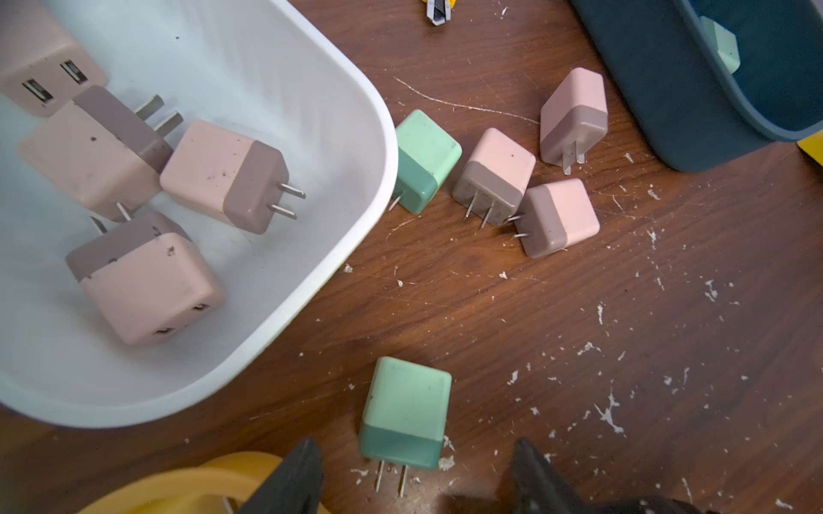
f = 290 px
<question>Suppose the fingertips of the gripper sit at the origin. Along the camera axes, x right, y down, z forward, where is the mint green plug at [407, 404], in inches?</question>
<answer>-0.1, 0.3, 1.9</answer>
